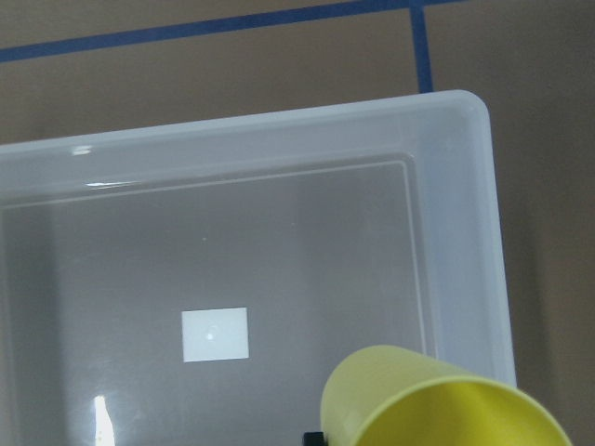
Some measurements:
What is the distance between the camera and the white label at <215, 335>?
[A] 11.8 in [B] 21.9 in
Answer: [A] 11.8 in
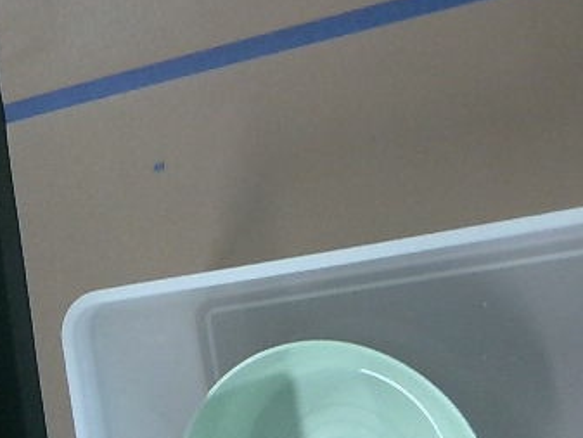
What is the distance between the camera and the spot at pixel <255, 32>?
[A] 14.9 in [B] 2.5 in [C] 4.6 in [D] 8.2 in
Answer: [A] 14.9 in
